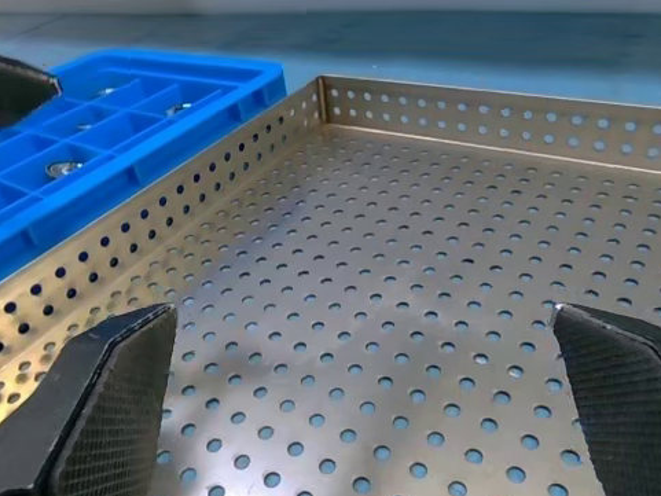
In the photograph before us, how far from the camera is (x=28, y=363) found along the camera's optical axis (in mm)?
260

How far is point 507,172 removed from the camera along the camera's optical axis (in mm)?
353

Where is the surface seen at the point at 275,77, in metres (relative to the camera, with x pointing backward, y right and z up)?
(-0.392, -0.039, 0.122)

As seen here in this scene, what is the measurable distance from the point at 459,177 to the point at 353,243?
0.303ft

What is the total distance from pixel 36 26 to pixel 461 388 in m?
1.014

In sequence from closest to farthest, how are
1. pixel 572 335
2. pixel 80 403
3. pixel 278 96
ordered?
pixel 80 403, pixel 572 335, pixel 278 96

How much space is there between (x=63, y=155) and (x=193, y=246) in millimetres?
144

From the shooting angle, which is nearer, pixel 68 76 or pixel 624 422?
pixel 624 422

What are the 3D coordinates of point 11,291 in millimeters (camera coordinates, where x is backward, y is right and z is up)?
(-257, -156, -22)

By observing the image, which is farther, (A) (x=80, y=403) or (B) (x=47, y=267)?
(B) (x=47, y=267)

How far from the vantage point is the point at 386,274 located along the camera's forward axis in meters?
0.286

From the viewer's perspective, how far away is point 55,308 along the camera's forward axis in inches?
10.95

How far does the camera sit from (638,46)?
495 mm

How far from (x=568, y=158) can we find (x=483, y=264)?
4.77 inches

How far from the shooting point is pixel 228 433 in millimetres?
216

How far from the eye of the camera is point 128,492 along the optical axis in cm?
7.2

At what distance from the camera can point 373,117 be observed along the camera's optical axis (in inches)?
16.57

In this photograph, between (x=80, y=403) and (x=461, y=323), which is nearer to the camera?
(x=80, y=403)

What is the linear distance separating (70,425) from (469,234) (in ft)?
0.879

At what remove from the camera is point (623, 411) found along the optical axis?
83 mm

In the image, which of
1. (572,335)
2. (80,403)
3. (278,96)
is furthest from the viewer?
(278,96)

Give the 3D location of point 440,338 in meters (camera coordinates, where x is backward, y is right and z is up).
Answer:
(-0.247, 0.049, -0.041)

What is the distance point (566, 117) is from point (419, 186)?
0.098 metres
